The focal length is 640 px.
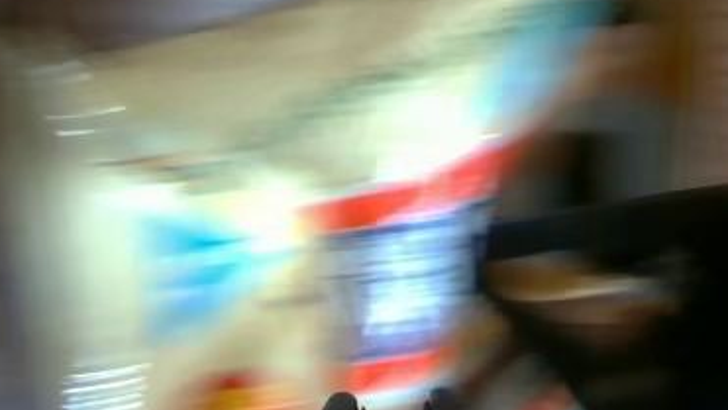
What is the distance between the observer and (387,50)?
0.175 meters

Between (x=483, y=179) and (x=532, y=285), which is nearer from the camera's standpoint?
(x=532, y=285)

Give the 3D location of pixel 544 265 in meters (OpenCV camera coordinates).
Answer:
(0.046, 0.015, 0.161)

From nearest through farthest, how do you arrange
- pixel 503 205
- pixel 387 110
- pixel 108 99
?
pixel 108 99 < pixel 387 110 < pixel 503 205

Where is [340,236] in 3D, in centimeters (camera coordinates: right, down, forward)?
(-0.7, 0.9, 18.4)

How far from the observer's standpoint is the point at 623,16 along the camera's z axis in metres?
0.196

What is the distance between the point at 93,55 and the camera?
0.152 metres

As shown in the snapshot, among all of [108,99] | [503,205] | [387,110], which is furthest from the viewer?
[503,205]

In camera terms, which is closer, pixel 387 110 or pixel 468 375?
pixel 387 110

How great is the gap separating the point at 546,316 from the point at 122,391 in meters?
0.115

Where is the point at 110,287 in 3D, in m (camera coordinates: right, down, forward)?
(-0.066, 0.021, 0.167)

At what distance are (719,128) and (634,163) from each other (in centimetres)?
3.7

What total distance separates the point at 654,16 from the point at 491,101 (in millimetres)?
63

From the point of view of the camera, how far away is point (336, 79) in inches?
6.78

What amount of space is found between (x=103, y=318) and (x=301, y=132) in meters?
0.071

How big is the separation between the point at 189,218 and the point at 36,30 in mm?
57

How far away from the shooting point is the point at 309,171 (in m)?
0.176

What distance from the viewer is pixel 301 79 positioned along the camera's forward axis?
0.169m

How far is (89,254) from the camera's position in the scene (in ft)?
0.534

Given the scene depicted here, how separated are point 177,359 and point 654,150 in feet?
0.545

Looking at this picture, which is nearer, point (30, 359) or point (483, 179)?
point (30, 359)

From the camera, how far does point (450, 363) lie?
0.681 feet

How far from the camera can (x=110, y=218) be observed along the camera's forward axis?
162 mm
